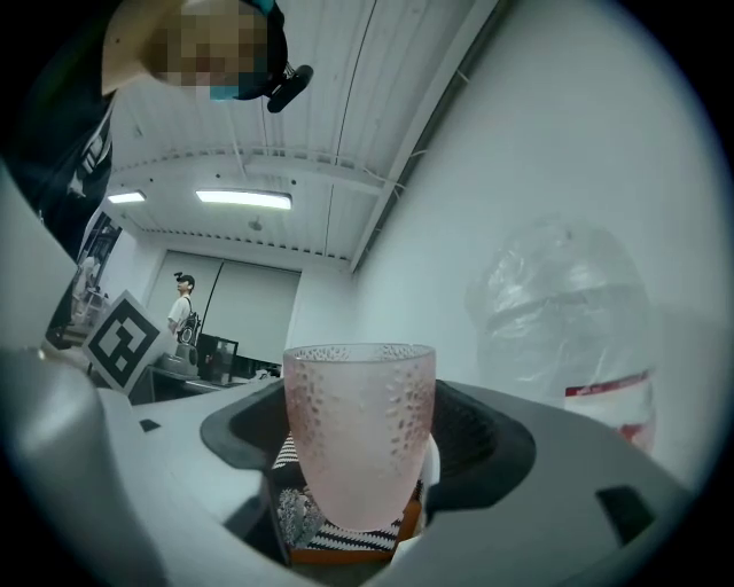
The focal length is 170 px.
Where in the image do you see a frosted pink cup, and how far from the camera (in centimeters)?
[358,430], 5.6 centimeters

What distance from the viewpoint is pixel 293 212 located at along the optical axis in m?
2.17

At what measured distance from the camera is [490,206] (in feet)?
1.75

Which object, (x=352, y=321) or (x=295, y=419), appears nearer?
(x=295, y=419)

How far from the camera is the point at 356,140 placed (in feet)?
4.08

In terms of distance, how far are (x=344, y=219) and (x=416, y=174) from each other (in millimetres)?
1214

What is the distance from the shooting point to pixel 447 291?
73.3cm

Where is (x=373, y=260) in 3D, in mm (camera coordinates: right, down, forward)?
(88, -415, 2217)

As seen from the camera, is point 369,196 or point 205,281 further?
point 205,281

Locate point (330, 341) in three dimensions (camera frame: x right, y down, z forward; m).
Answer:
(-0.592, 0.804, 2.795)

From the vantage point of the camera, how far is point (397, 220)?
159.3 centimetres

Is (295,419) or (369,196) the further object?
(369,196)

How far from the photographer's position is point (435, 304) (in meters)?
0.81

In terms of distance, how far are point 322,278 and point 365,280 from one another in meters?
1.02

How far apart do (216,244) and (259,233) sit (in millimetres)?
1170

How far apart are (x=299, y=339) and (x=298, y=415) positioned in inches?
116.60

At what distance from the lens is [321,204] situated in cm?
202.8

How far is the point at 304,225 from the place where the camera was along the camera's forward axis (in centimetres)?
242.1
